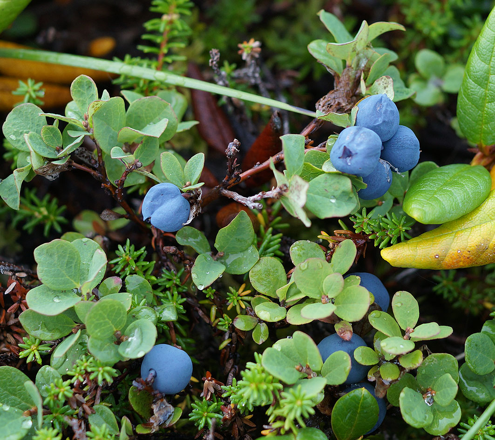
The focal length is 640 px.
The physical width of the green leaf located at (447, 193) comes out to 9 millimeters.
